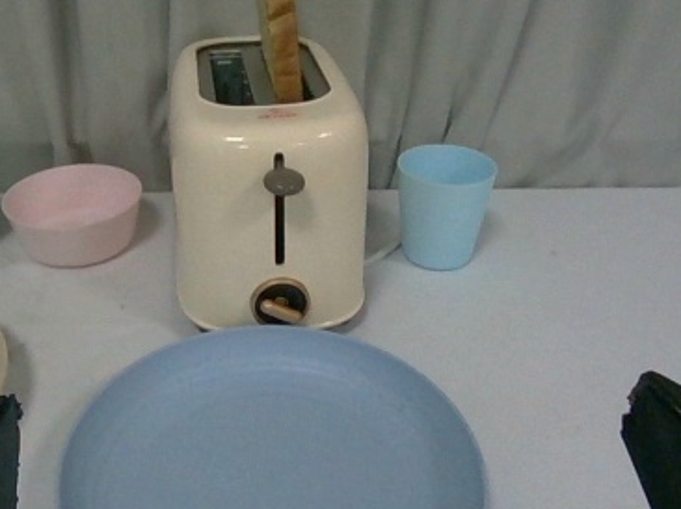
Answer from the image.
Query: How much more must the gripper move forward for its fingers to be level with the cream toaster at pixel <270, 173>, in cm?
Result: I'd say 32.7 cm.
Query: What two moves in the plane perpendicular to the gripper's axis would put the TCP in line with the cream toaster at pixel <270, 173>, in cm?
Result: Move 1.4 cm right and 12.2 cm down.
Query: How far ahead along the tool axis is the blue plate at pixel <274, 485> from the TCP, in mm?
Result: 209 mm along the approach axis.
